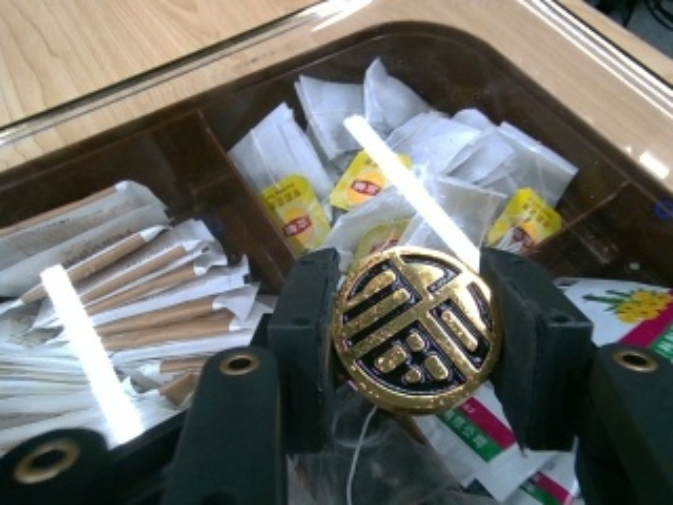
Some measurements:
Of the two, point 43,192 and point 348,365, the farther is point 43,192.
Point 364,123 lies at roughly 208mm from the camera.
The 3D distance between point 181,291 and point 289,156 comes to 70mm.
